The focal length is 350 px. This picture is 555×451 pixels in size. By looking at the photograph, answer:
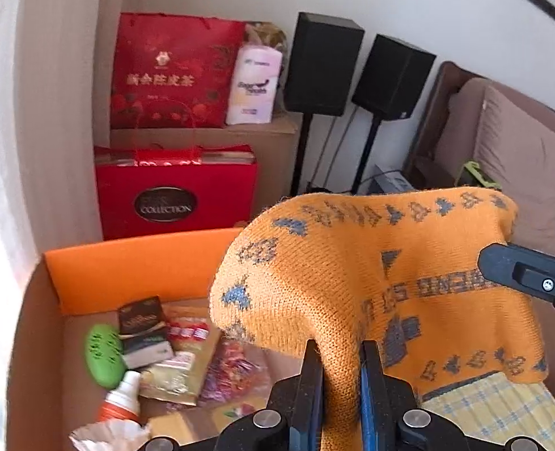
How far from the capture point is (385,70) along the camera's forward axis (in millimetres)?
836

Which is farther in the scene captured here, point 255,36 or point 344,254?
point 255,36

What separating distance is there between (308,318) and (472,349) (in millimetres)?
108

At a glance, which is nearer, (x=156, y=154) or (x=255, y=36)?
(x=156, y=154)

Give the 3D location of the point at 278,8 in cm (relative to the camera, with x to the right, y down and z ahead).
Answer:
(-2.5, -60.6, 84.6)

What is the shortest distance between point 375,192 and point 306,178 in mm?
246

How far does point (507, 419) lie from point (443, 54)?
108.1 cm

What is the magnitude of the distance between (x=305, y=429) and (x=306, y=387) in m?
0.016

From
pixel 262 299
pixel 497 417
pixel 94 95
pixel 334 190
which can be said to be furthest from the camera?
pixel 334 190

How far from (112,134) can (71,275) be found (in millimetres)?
339

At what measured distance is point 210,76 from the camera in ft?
1.890

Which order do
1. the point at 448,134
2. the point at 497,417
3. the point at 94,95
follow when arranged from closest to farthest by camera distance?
the point at 497,417
the point at 94,95
the point at 448,134

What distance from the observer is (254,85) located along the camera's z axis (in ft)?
2.173

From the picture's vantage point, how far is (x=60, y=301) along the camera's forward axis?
342mm

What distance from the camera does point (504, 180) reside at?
880 millimetres

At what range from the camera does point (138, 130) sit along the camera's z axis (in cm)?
59.3

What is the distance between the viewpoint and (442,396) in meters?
0.335

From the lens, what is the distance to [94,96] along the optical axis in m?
0.524

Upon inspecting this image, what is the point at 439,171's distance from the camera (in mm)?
1017

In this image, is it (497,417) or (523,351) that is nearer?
(523,351)

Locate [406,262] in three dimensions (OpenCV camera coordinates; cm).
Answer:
(6.2, 1.7, 15.9)

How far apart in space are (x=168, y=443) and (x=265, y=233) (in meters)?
0.079

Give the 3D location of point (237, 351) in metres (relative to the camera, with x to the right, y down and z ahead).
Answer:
(-0.043, 0.125, 0.338)
